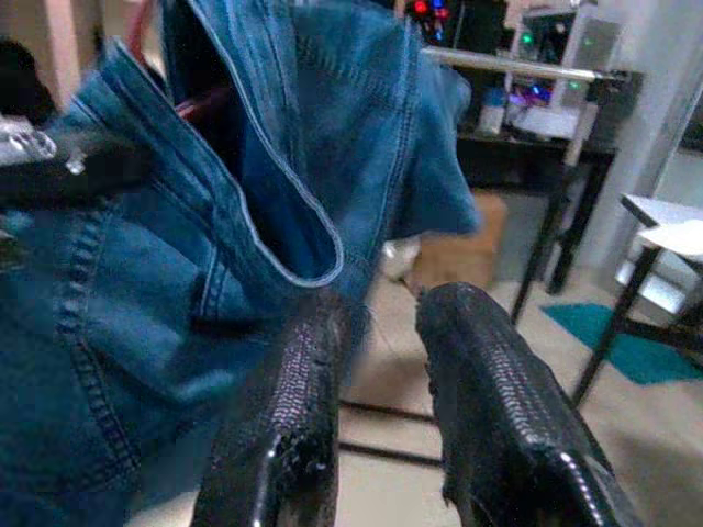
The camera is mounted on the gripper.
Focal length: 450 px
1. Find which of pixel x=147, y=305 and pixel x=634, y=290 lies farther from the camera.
I think pixel x=634, y=290.
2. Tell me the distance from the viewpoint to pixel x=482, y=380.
That's 68 millimetres.
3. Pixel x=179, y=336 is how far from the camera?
Pixel x=179, y=336 sits about 235 millimetres away.
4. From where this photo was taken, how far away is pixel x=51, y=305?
About 210 millimetres.
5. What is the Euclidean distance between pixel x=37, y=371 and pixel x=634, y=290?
Roughly 917 millimetres in a straight line.
